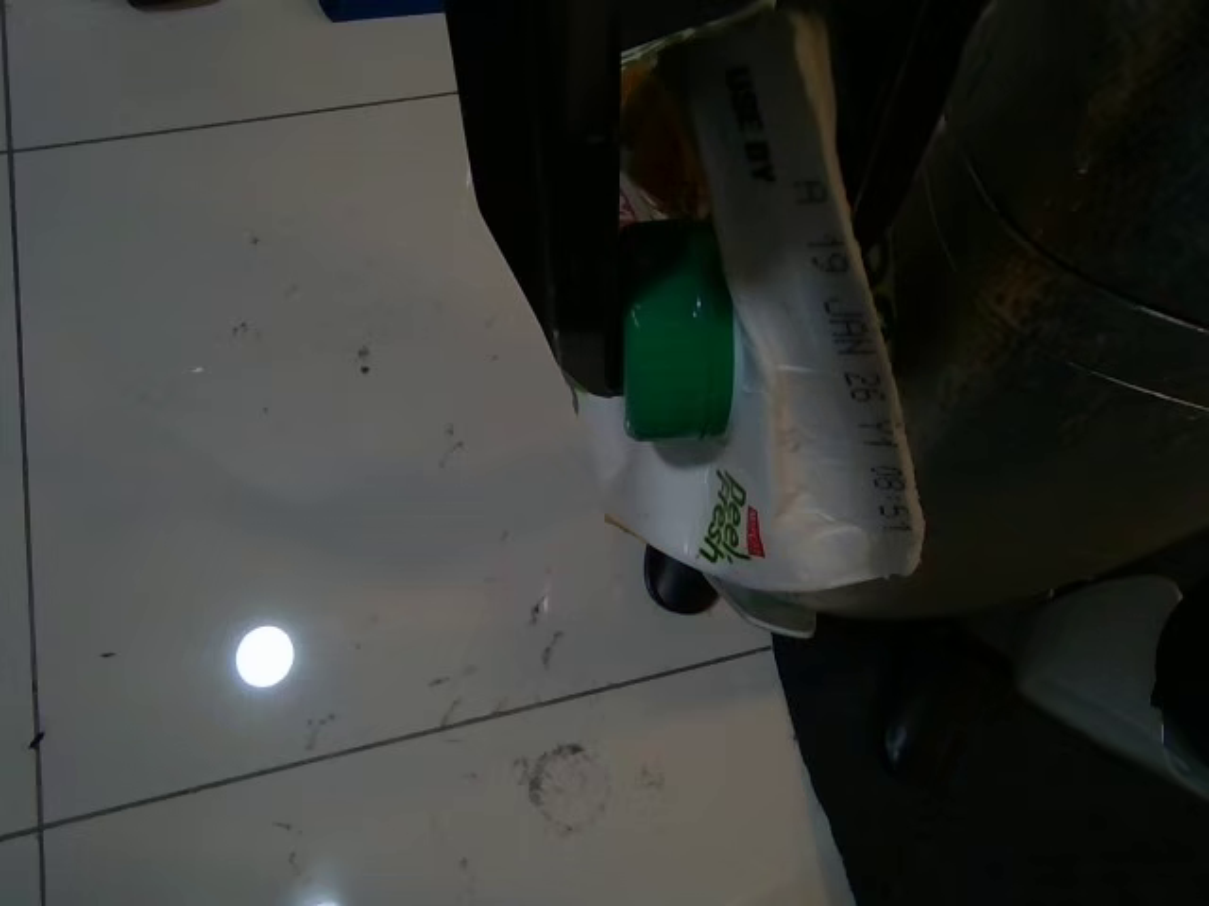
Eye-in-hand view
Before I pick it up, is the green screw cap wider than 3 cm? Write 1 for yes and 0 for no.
0
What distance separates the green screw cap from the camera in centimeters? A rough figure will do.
8 cm
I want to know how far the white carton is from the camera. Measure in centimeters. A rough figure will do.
8 cm
